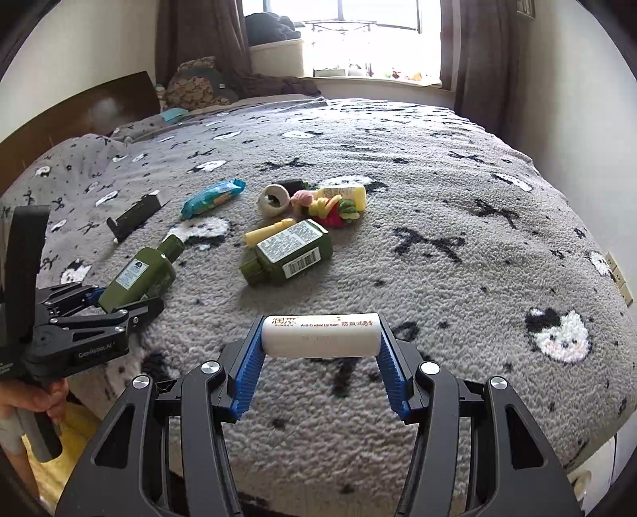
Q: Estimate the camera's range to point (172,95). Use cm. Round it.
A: 123
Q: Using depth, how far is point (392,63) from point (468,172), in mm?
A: 2096
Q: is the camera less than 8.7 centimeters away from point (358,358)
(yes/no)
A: no
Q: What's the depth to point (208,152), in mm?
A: 537
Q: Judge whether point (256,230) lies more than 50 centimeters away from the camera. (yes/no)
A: no
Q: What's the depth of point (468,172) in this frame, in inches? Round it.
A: 14
